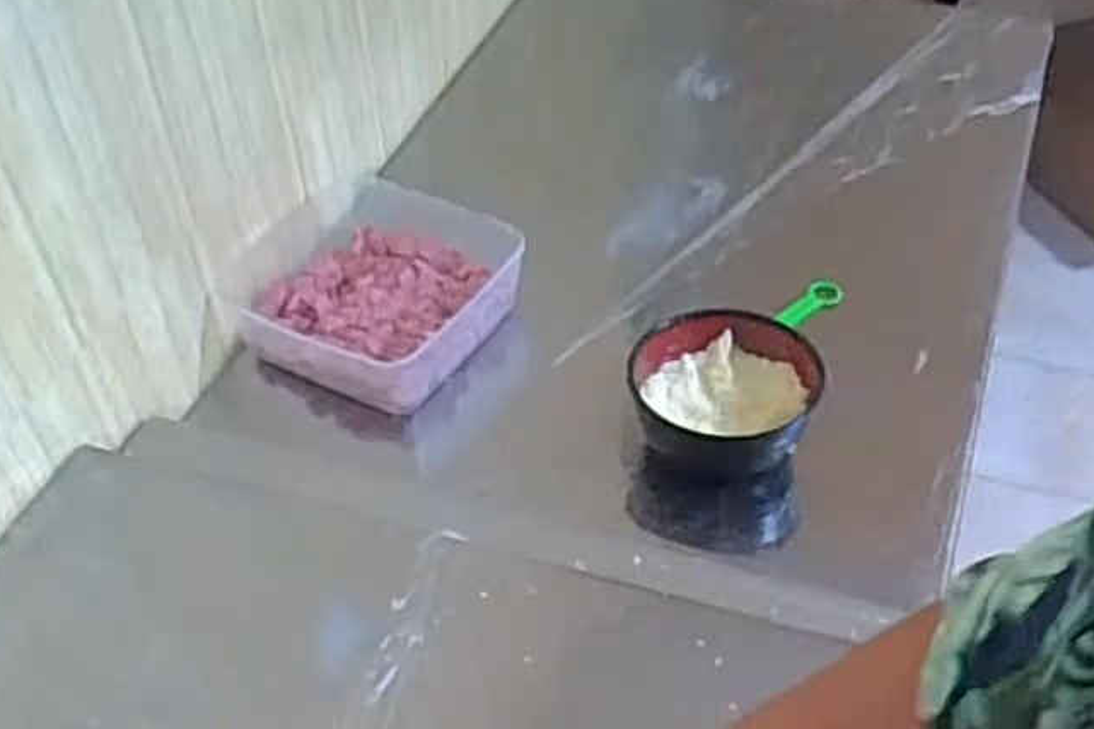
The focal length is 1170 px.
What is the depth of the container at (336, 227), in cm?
98.8
